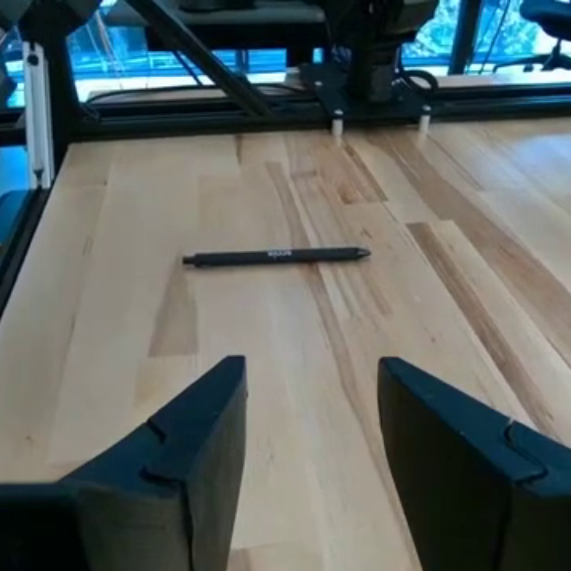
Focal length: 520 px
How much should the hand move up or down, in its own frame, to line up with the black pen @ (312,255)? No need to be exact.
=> 6 cm down
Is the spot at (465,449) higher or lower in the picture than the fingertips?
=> lower
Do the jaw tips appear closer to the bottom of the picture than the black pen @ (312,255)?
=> yes
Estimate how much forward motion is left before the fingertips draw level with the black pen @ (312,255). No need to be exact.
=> about 29 cm
